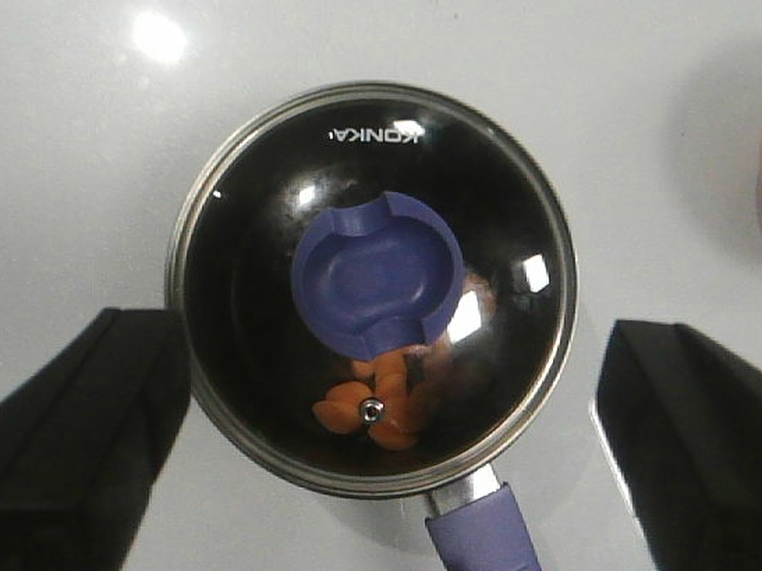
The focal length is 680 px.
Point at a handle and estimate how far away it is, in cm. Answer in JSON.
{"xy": [481, 535], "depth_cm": 28.2}
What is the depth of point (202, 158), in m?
0.388
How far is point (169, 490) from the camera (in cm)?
35.8
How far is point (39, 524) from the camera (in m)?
0.068
